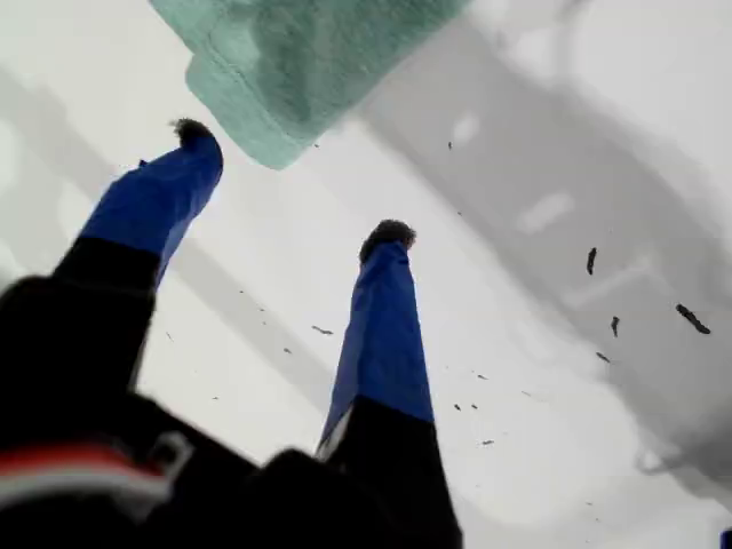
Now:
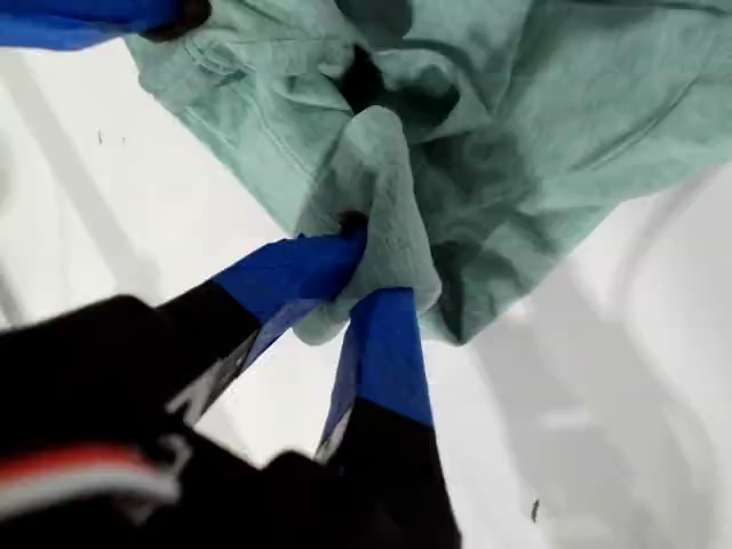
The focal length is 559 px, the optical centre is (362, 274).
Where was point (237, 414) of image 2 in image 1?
[200, 258]
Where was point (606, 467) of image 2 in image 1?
[682, 173]
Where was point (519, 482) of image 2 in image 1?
[562, 232]
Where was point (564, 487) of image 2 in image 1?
[623, 220]
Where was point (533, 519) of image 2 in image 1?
[585, 275]
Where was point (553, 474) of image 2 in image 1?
[606, 207]
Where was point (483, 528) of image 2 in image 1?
[522, 305]
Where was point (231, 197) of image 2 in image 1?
out of view
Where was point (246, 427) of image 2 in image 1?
[215, 270]
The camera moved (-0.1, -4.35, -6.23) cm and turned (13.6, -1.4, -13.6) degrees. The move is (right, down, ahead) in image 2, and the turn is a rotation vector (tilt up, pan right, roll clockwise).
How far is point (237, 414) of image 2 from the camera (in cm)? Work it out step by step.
Same point in image 1: (200, 258)
Lens distortion: small
Corrected for the turn = (200, 258) rotated by (-13.6, 1.4, 13.6) degrees = (205, 354)
Disparity in y = 354 - 414 = -60 px
Pixels from centre = 354 - 274 = 80 px
Depth = (focal length * move down - pixels from centre * move ahead) / disparity = (559 * (-4.35) - 80 * (-6.23)) / (-60) = (-2431.65 - (-498.4)) / (-60) = -1933.25 / (-60) = 32.2 cm
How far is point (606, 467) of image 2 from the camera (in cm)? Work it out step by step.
Same point in image 1: (682, 173)
Lens distortion: small
Corrected for the turn = (682, 173) rotated by (-13.6, 1.4, 13.6) degrees = (700, 386)
Disparity in x = 700 - 606 = 94 px
Pixels from centre = 700 - 362 = 338 px
Depth = (focal length * move right - pixels from centre * move ahead) / disparity = (559 * (-0.1) - 338 * (-6.23)) / 94 = (-55.9 - (-2105.74)) / 94 = 2049.84 / 94 = 21.8 cm
